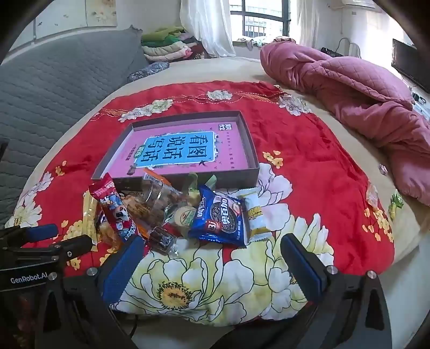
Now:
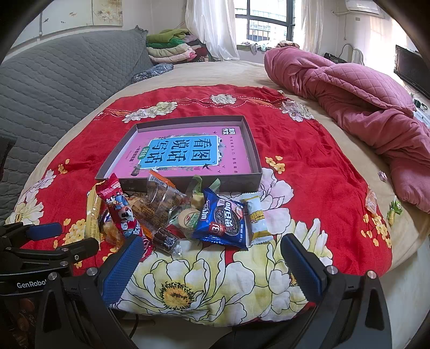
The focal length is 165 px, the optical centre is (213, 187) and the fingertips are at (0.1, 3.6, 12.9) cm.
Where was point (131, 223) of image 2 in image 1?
[126, 222]
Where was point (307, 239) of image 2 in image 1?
[307, 234]
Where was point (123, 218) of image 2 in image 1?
[118, 218]
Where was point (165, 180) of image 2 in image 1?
[160, 178]
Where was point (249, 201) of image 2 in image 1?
[247, 197]
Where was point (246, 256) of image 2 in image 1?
[245, 254]
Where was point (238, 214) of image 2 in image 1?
[235, 211]
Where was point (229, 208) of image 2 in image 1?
[225, 204]
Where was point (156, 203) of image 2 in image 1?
[151, 202]
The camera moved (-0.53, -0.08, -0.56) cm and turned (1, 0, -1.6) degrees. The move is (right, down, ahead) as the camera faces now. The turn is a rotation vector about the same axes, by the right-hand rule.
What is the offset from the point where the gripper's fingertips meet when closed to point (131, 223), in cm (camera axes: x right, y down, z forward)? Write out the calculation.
In image 1: (126, 222)
Lens distortion: too large to triangulate
Depth ≈ 17.9 cm
Right of the camera ≈ -9.8 cm
Down from the camera ≈ 4.3 cm
From the fingertips = (right, down, depth) - fingertips = (-9.8, 4.3, 17.9) - (0.1, 3.6, 12.9) = (-9.9, 0.7, 5.0) cm
Would the fingertips close on that exact spot? no
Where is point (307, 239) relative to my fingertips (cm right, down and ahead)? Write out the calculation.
In image 1: (307, 234)
Lens distortion: too large to triangulate
Depth ≈ 18.9 cm
Right of the camera ≈ 12.7 cm
Down from the camera ≈ 6.9 cm
From the fingertips = (right, down, depth) - fingertips = (12.7, 6.9, 18.9) - (0.1, 3.6, 12.9) = (12.6, 3.3, 6.0) cm
Would the fingertips close on that exact spot? no
